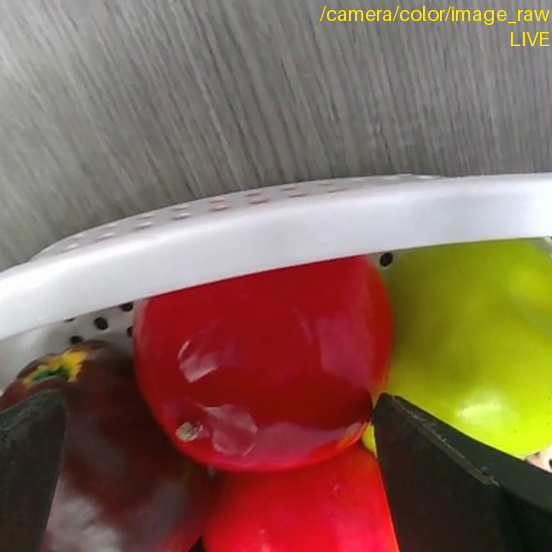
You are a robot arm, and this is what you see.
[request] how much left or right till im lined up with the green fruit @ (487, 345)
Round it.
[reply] Close to 3 in right.
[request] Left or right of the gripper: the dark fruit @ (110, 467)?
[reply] From what I can see, left.
